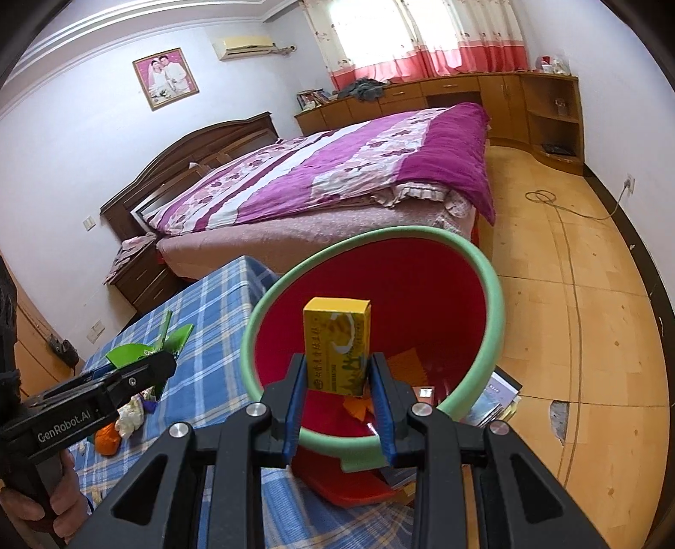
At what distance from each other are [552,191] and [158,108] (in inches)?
125.30

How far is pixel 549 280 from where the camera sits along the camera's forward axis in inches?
31.31

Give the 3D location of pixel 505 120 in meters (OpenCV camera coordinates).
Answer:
(1.586, -1.512, 1.813)

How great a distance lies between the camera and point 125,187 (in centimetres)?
151.1

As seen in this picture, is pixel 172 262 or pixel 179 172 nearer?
pixel 172 262

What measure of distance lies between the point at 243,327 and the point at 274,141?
2926mm

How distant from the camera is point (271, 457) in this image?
0.06 m

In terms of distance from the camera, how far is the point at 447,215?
540 millimetres

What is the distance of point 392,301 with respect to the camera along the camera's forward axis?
357 mm

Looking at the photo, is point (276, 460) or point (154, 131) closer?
point (276, 460)

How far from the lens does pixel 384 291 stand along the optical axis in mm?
348

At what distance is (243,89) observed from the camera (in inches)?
91.96

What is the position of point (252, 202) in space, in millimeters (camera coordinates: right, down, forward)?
(-335, -289, 987)

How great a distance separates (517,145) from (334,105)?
2.10m

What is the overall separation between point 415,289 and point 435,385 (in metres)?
0.17

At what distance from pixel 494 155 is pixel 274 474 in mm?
2626

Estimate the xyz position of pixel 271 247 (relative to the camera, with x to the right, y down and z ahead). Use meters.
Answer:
(-0.218, -0.093, 0.855)

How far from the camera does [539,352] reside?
618 millimetres

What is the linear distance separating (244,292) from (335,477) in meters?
0.29

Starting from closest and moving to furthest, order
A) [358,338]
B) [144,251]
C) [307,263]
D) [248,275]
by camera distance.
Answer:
1. [358,338]
2. [307,263]
3. [248,275]
4. [144,251]

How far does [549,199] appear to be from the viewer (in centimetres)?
117.8

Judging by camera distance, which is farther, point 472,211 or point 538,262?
point 538,262

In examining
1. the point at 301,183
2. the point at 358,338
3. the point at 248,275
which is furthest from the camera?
the point at 301,183
